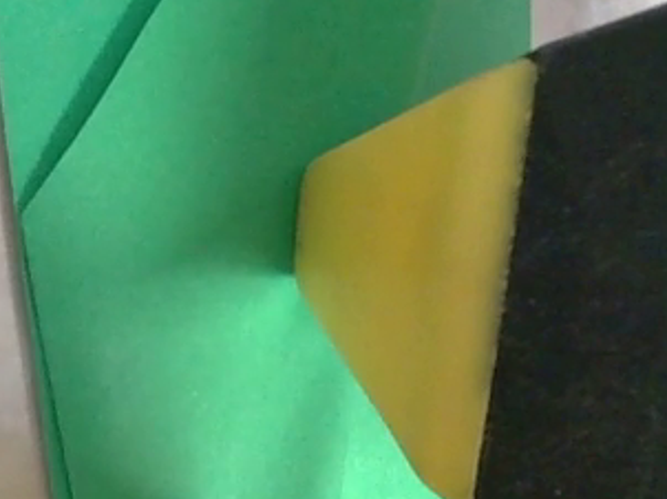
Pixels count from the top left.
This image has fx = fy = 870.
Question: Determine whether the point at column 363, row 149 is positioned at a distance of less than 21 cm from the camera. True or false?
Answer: True.

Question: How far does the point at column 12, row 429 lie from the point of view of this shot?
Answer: 7.7 cm.

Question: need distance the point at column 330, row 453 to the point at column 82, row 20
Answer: 6.3 cm.

